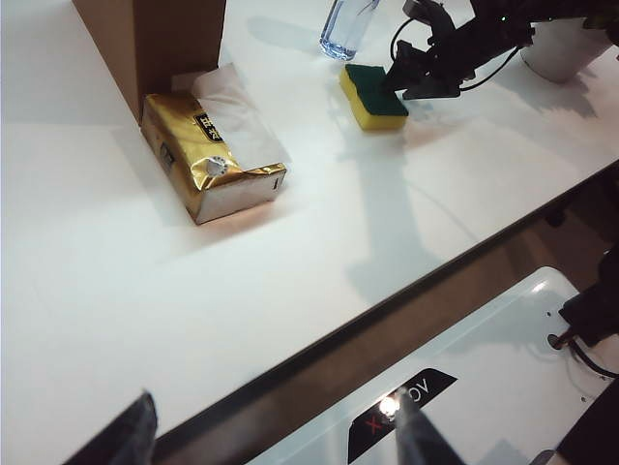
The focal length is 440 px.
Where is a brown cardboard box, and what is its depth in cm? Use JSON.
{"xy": [151, 41], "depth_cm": 42.3}
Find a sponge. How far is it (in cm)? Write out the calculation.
Pixel: (377, 110)
Endpoints: (354, 64), (389, 128)
Span in pixels = sqrt((389 - 354)^2 + (128 - 64)^2) = 73 px
Actual span ≈ 11.0 cm
Depth = focal length * actual span / span in pixels = 440 * 11.0 / 73 = 66.3 cm
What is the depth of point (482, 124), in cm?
73.7
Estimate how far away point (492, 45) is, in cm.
53.4
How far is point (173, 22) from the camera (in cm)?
41.9
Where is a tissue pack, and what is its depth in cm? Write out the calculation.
Pixel: (216, 188)
Endpoints: (142, 119), (254, 205)
Span in pixels = sqrt((254 - 142)^2 + (205 - 119)^2) = 141 px
Actual span ≈ 15.1 cm
Depth = focal length * actual span / span in pixels = 440 * 15.1 / 141 = 47.1 cm
